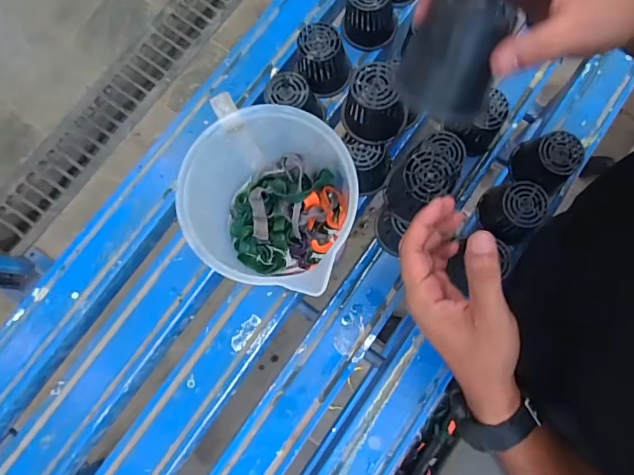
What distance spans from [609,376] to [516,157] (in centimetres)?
29.6

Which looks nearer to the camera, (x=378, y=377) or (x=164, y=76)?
(x=378, y=377)

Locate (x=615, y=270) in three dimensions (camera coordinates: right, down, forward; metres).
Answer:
(0.289, 0.032, 0.388)

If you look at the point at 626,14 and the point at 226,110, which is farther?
the point at 226,110

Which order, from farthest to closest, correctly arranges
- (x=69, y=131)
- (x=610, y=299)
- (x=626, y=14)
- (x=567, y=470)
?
(x=69, y=131) > (x=610, y=299) > (x=567, y=470) > (x=626, y=14)

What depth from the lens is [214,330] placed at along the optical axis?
54.8 cm

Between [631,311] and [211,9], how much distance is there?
1.656 meters

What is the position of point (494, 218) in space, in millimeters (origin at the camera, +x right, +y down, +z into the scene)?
(240, -26, 554)

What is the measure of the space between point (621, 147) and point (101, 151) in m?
1.839

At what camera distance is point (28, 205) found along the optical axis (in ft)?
4.966

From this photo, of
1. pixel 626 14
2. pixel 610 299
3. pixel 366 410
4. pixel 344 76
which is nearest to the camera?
pixel 626 14

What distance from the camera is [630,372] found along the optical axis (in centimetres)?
36.0

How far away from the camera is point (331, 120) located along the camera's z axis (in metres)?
0.592

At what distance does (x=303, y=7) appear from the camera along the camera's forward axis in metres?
0.617

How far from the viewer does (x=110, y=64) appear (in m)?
1.594

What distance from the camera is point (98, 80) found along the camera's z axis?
1549mm

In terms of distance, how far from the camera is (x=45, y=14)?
1554 mm

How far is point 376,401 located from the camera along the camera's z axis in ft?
1.697

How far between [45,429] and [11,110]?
133.2cm

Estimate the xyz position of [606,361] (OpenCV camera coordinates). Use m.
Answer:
(0.267, 0.115, 0.370)

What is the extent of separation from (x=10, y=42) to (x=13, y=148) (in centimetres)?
36.3

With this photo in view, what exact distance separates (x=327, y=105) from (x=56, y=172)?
1279 mm

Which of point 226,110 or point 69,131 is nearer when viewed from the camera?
point 226,110
